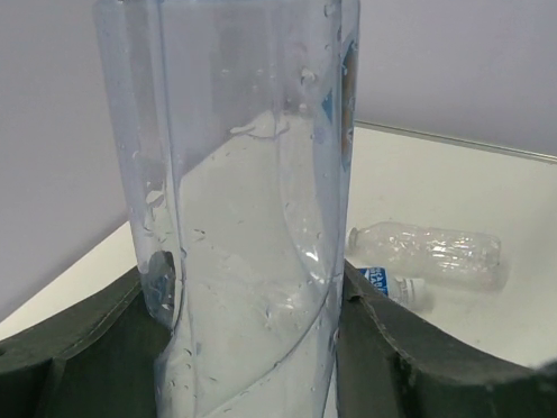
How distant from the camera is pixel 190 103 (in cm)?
8.5

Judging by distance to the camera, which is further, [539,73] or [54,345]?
[539,73]

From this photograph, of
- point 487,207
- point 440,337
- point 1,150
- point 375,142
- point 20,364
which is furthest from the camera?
point 375,142

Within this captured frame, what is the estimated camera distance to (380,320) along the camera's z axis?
93 mm

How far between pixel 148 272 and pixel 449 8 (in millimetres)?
844

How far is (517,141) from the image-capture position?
0.867 metres

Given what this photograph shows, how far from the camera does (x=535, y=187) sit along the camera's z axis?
74.8cm

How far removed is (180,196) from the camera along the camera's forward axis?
9.1 cm

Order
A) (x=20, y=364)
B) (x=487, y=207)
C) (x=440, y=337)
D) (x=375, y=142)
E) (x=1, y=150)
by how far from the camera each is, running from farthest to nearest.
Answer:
(x=375, y=142) > (x=487, y=207) > (x=1, y=150) > (x=440, y=337) > (x=20, y=364)

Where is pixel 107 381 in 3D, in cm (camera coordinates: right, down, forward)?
(-3.0, 3.0, 8.4)

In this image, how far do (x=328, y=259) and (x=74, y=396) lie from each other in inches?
2.24

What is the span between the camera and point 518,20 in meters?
0.750

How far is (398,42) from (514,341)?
57.3 cm

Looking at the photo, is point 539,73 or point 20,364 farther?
point 539,73

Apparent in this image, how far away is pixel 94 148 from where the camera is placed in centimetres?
79.3

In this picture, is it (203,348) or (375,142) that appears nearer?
(203,348)

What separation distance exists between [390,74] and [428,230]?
38.8 cm

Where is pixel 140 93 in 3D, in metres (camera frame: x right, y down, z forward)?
(-0.025, -0.021, 0.086)

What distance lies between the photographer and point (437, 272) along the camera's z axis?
2.119 ft

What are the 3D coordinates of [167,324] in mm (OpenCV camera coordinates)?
(-23, 24, 102)

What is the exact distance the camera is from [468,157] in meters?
0.831

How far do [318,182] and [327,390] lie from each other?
2.05 inches

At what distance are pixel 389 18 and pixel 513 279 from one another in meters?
0.516
